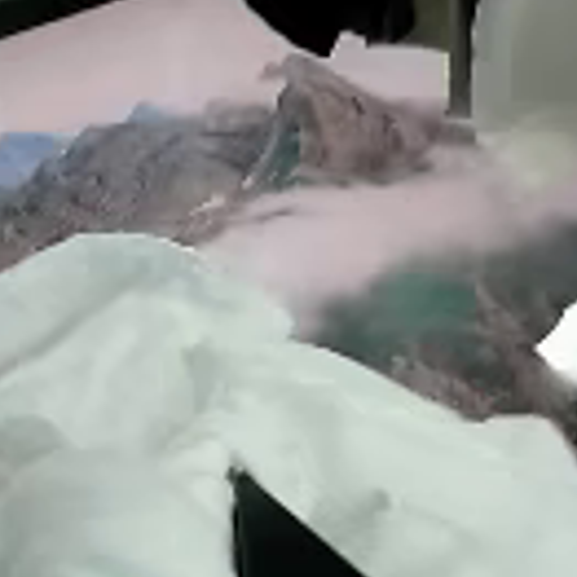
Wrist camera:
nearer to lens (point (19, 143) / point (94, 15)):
point (19, 143)
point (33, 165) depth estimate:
85.5 centimeters
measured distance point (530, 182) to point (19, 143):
43.1 centimeters
